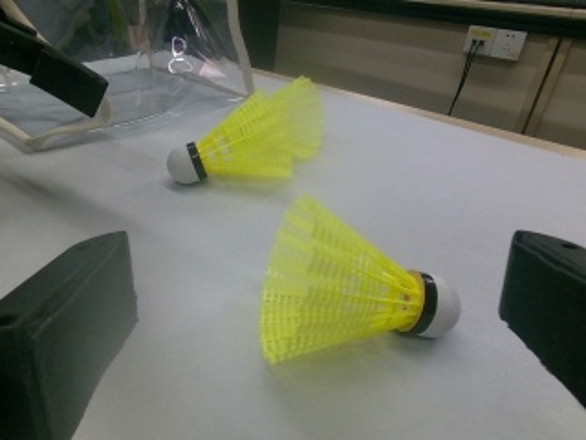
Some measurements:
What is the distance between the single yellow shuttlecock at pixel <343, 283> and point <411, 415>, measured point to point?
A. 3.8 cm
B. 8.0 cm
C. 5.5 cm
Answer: C
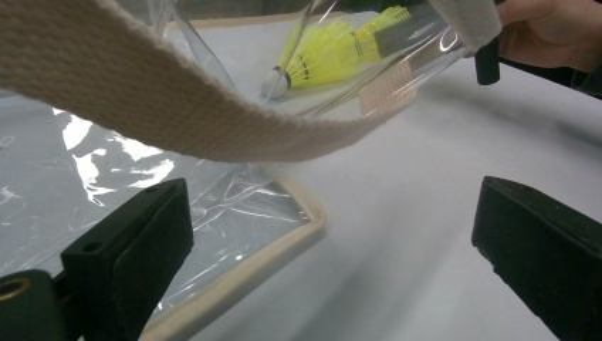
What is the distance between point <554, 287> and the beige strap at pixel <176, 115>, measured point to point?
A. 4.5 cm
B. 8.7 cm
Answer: B
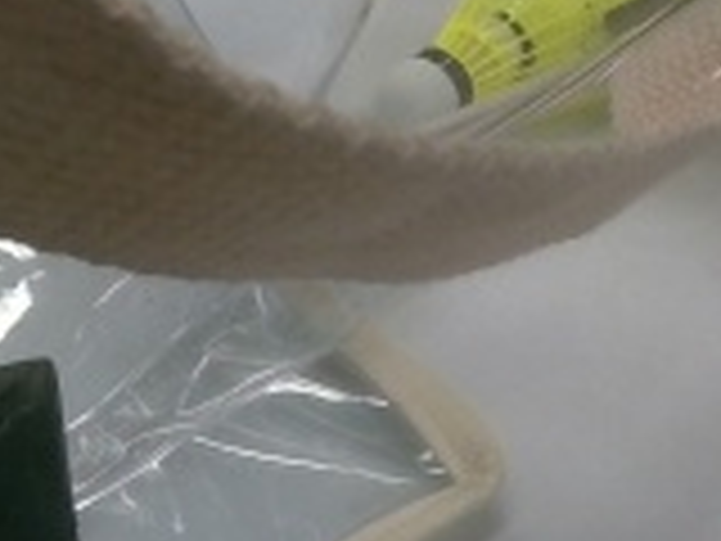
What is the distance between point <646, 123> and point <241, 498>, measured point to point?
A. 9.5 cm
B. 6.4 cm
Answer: A
